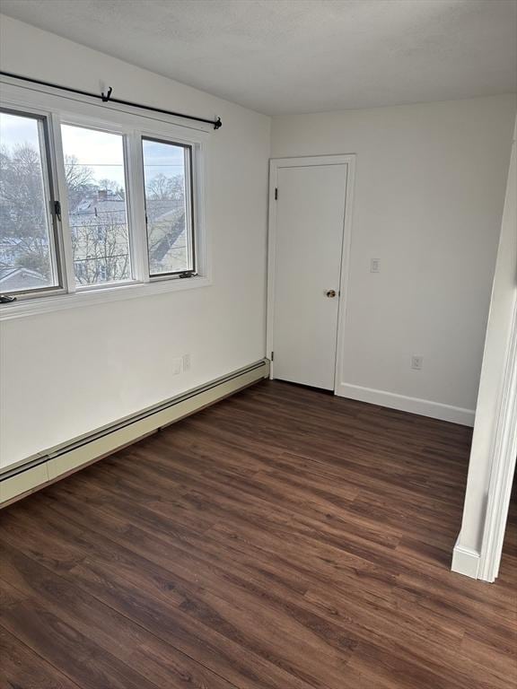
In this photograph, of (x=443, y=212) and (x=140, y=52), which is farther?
(x=443, y=212)

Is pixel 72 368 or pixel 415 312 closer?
pixel 72 368

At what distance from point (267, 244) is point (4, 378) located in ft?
8.88

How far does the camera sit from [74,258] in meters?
2.90

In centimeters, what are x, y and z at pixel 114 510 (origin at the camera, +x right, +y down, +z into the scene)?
(-81, 93, 267)

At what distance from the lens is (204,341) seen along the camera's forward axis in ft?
13.0

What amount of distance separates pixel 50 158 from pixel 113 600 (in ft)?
7.48

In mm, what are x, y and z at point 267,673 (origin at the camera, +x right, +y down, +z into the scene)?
(34, 1194, 1733)

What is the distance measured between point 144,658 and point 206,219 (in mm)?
2940

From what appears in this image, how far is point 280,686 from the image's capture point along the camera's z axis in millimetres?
1687

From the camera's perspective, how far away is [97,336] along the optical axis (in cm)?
303

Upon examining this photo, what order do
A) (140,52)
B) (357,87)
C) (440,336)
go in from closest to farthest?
(140,52), (357,87), (440,336)

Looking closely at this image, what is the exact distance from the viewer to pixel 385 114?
3758mm

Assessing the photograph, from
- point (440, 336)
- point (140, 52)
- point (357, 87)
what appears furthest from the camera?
point (440, 336)

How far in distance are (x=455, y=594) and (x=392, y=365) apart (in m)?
2.20

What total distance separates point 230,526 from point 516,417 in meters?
1.51

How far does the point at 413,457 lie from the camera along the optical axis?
331 cm

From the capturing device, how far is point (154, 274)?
11.5 ft

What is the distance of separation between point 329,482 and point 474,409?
1.51 m

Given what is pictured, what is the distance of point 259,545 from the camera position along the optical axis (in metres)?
2.40

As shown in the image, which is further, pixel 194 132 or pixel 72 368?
pixel 194 132

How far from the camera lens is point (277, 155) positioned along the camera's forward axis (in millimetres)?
4328

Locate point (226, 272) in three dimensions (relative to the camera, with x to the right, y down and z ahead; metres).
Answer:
(-0.27, -0.62, 4.11)
